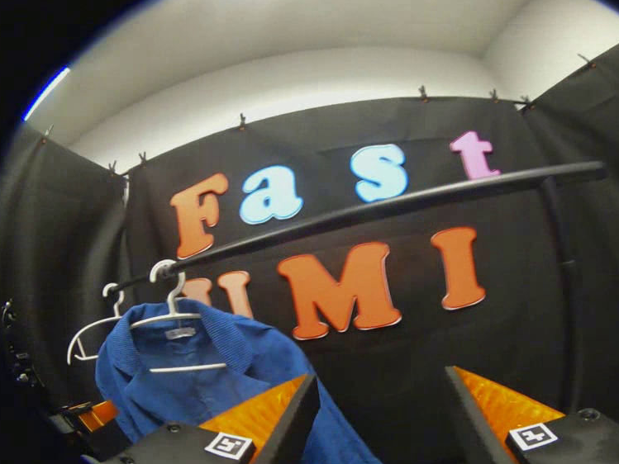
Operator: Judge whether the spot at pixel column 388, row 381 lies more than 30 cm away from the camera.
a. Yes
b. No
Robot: a.
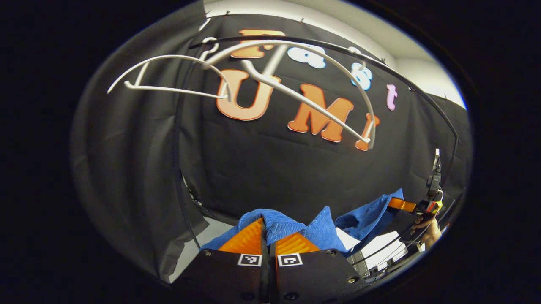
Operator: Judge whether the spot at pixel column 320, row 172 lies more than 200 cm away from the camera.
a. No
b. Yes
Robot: a.
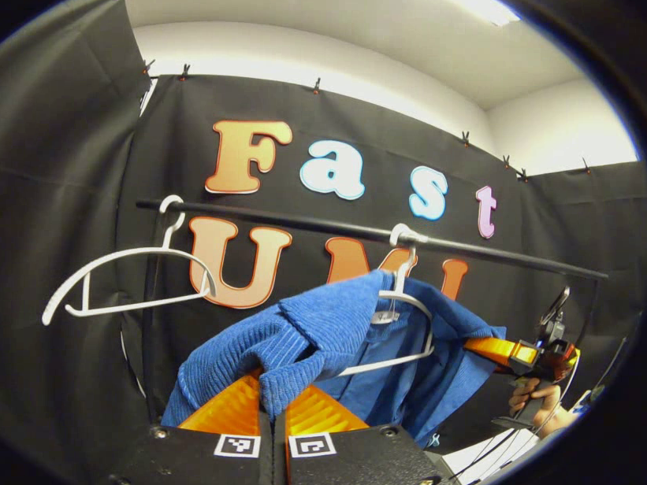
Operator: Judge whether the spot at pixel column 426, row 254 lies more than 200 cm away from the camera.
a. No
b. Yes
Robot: a.
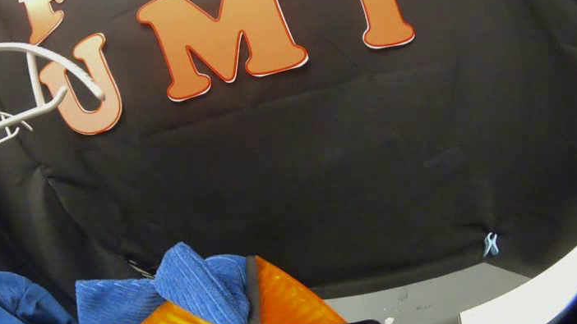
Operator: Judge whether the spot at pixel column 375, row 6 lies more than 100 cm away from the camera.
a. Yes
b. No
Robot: b.
